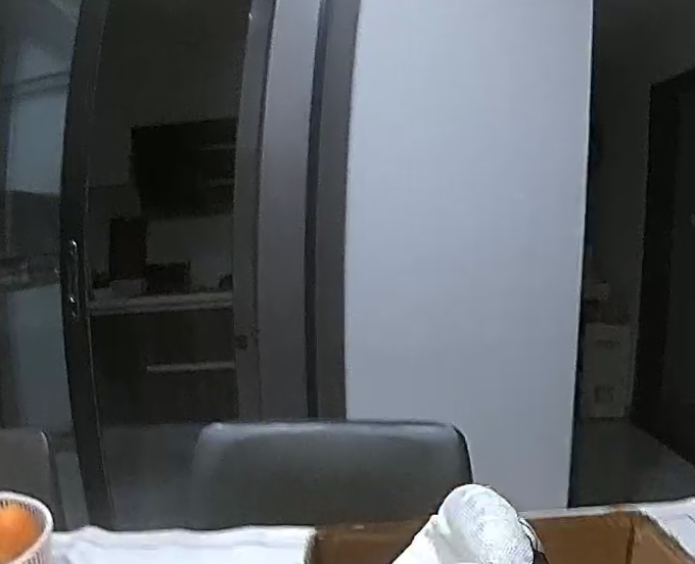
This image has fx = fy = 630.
the surface at column 436, row 492 camera depth ... 73 centimetres
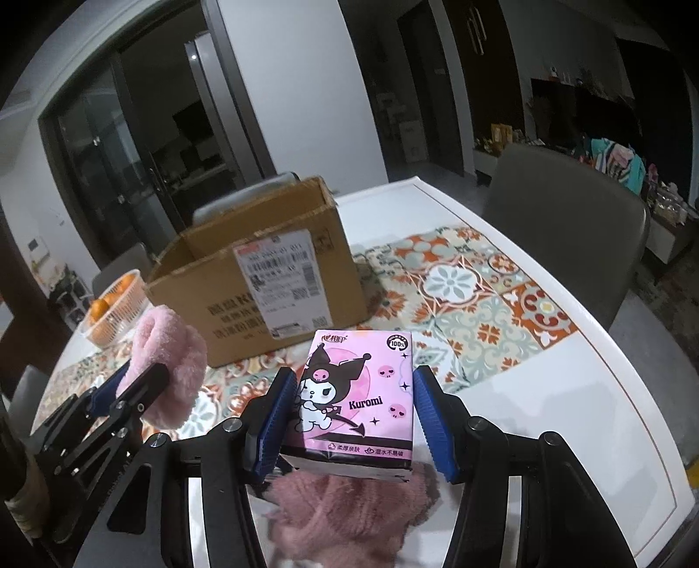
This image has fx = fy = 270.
the surface at column 209, row 252 camera depth ... 36 centimetres
